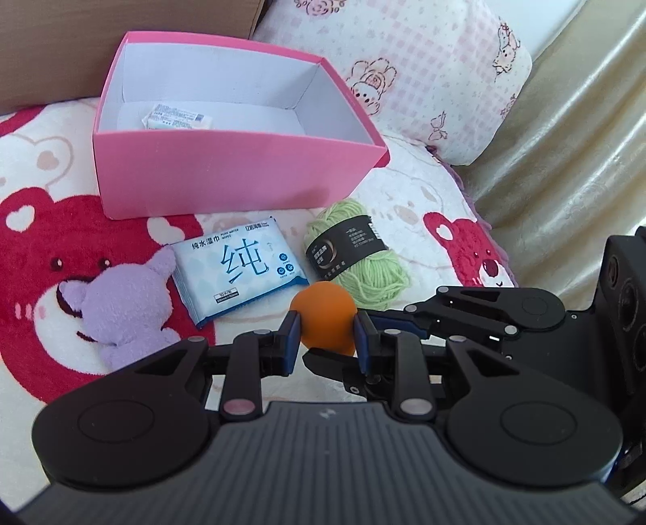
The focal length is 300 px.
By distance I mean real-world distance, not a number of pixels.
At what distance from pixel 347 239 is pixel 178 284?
0.160 metres

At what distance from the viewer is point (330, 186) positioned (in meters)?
0.339

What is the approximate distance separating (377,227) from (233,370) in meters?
0.348

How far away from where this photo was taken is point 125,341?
0.567 feet

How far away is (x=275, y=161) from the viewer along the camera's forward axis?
26.5 centimetres

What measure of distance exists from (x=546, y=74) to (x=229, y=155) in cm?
92.9

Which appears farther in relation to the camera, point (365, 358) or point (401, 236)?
point (401, 236)

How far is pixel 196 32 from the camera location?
0.284 metres

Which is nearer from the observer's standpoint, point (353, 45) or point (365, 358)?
point (365, 358)

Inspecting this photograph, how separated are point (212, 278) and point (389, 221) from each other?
0.870ft

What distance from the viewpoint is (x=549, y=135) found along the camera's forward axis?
65.2cm

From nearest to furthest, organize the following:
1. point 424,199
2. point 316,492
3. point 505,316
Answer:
point 316,492, point 505,316, point 424,199

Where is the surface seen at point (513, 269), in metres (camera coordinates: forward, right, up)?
(0.728, 0.528, -0.061)

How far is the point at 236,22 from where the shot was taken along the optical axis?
30.5 centimetres

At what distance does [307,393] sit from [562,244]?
0.768 m

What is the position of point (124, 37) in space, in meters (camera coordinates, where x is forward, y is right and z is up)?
(0.219, -0.228, 0.239)

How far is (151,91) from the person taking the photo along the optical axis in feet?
1.043

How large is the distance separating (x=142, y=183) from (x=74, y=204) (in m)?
0.096

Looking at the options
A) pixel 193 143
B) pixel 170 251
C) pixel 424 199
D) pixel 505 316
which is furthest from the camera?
pixel 424 199

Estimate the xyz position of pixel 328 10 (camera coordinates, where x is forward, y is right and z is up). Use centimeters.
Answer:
(33.6, 0.5, 34.4)

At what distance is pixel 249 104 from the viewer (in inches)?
16.42

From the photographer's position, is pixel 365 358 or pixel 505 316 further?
pixel 505 316

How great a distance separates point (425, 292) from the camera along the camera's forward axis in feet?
1.241
